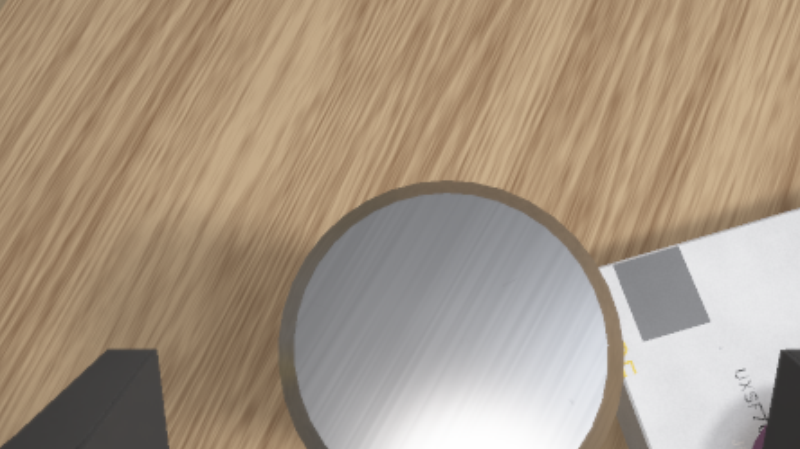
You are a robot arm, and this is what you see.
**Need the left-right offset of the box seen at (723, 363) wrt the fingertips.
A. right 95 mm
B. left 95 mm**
A

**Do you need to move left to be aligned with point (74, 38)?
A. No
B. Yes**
B

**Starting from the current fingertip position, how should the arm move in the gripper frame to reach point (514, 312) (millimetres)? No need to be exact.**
Right 12 mm, up 2 mm and forward 27 mm

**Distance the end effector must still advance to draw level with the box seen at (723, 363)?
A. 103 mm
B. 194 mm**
A

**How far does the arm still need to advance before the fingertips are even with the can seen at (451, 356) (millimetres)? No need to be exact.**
24 mm

